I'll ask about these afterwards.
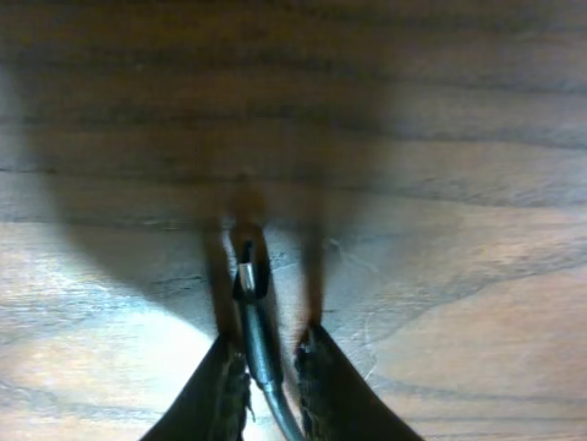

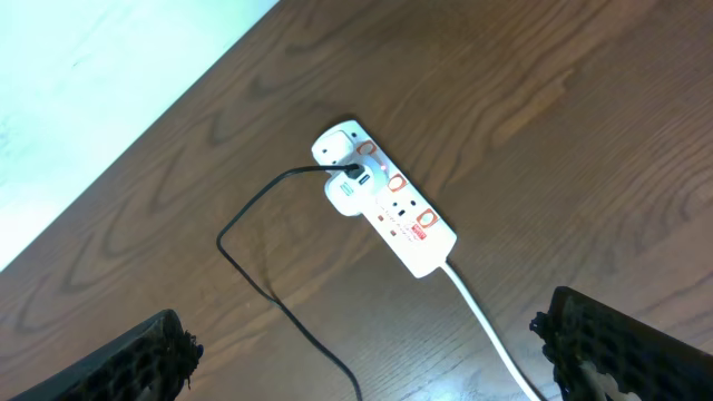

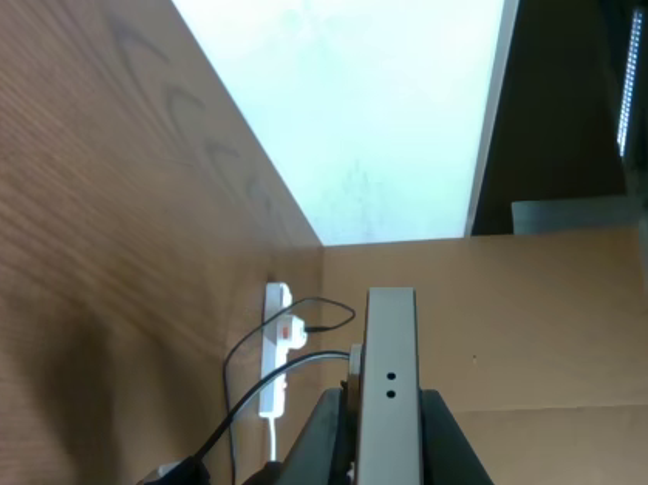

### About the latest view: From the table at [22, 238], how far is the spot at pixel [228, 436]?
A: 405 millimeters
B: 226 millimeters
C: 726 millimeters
A: 405 millimeters

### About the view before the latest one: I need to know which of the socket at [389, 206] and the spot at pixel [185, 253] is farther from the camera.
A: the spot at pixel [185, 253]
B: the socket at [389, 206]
A: the spot at pixel [185, 253]

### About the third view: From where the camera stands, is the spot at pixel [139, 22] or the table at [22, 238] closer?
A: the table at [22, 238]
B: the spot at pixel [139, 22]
A: the table at [22, 238]

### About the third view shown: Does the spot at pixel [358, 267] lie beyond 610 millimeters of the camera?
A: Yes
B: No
A: Yes

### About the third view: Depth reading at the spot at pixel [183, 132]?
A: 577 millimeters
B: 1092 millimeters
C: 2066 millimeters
A: 577 millimeters

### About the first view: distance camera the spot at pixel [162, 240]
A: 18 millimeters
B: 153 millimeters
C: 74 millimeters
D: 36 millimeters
C: 74 millimeters

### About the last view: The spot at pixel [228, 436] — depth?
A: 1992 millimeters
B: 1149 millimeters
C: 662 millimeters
C: 662 millimeters

